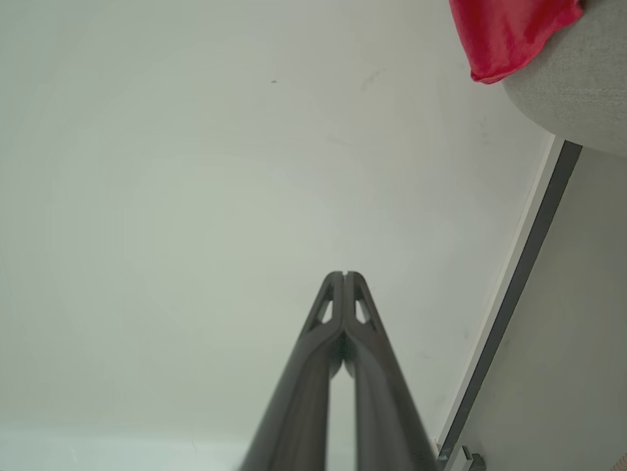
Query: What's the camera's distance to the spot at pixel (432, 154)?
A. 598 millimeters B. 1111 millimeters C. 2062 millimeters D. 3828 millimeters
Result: A
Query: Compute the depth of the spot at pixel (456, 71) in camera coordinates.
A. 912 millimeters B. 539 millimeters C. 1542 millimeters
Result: B
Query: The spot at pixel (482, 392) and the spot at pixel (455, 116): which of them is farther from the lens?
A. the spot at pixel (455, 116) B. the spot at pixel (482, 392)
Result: B
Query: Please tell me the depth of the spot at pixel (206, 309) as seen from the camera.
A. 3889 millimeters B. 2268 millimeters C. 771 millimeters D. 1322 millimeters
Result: C
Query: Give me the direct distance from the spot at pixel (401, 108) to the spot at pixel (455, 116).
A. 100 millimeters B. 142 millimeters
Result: A
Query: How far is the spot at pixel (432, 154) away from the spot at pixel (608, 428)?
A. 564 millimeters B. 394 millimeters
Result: A
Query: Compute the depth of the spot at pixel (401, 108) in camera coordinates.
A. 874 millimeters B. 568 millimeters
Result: B
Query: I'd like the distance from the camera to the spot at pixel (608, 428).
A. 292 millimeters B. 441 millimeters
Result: B
